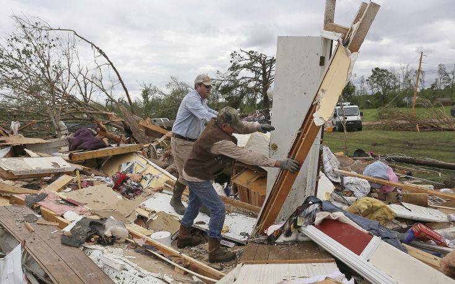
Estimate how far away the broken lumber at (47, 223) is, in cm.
376.0
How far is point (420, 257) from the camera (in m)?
2.826
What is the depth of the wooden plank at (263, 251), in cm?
280.7
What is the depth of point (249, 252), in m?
2.812
